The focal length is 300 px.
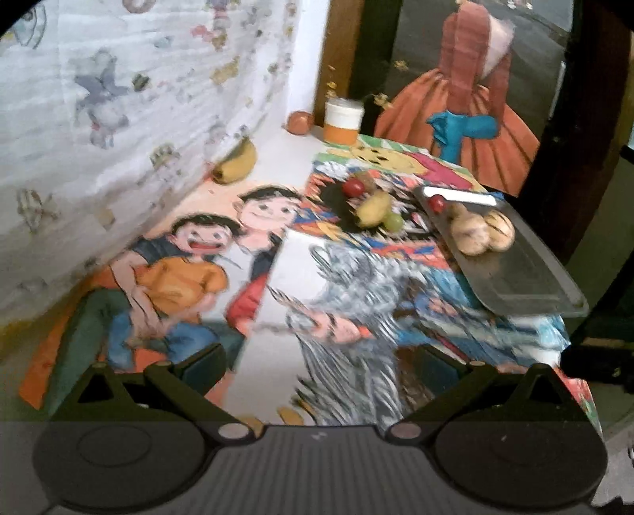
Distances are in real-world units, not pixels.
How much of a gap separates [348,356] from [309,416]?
5.5 cm

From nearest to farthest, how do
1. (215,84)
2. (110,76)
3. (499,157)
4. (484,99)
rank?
1. (110,76)
2. (215,84)
3. (484,99)
4. (499,157)

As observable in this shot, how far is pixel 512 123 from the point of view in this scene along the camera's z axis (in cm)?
74.5

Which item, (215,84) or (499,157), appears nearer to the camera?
(215,84)

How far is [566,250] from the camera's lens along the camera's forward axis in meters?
0.73

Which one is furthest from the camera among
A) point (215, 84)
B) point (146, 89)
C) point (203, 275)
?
point (215, 84)

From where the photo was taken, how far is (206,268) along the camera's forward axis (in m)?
0.25

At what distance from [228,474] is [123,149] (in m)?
0.22

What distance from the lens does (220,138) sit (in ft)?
1.09

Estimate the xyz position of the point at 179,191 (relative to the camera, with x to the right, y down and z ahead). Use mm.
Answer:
(-148, -87, 277)

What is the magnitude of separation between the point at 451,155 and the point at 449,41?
1.311 feet

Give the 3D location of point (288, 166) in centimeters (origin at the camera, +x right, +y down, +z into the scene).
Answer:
(-5.2, -18.0, 46.8)

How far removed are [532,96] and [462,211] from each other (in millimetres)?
765

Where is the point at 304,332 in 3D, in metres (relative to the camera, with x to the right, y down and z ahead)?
(-0.011, 0.042, 0.212)

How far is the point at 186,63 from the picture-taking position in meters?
0.20

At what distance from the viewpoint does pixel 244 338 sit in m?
0.20

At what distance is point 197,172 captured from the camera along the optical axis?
30.3 cm

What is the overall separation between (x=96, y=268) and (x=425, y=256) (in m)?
0.33

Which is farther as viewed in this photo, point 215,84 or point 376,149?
point 376,149

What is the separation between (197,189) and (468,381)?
36.0cm

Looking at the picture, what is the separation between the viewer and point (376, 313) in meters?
0.24

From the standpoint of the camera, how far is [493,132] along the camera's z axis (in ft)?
2.57

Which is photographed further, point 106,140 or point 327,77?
point 327,77
